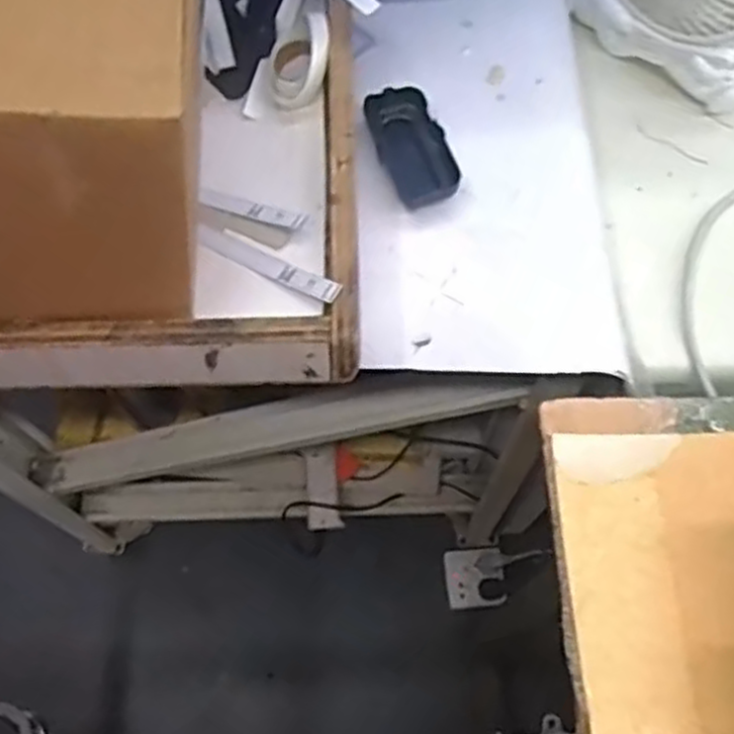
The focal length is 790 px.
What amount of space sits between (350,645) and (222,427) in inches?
22.13

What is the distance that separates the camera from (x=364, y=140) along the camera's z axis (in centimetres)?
64.1

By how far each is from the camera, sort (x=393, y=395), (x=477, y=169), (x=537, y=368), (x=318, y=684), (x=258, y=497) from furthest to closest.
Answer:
1. (x=318, y=684)
2. (x=258, y=497)
3. (x=393, y=395)
4. (x=477, y=169)
5. (x=537, y=368)

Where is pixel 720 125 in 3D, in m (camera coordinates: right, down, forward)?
(0.328, -0.224, 0.729)

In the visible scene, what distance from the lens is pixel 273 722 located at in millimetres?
1222

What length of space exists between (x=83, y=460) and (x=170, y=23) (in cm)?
65.9

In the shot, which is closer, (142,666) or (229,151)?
(229,151)

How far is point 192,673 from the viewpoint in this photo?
4.113 feet

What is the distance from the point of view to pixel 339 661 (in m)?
1.239

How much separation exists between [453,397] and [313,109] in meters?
0.280

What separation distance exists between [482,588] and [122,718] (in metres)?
0.617

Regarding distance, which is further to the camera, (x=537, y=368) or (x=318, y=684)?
(x=318, y=684)

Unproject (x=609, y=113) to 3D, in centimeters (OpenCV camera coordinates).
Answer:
(22.4, -23.4, 72.6)

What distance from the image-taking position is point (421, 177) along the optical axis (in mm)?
608

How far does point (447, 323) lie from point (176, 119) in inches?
10.48

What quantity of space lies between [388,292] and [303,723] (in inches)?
34.93

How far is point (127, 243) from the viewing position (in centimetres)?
43.7

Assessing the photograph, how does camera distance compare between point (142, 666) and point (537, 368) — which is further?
point (142, 666)

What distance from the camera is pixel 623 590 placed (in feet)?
1.553

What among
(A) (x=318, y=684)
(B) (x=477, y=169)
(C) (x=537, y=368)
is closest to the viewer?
(C) (x=537, y=368)

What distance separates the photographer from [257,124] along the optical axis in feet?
1.986

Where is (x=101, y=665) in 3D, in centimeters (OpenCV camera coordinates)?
(-43.9, 49.3, 130.1)

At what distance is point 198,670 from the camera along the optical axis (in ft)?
4.114
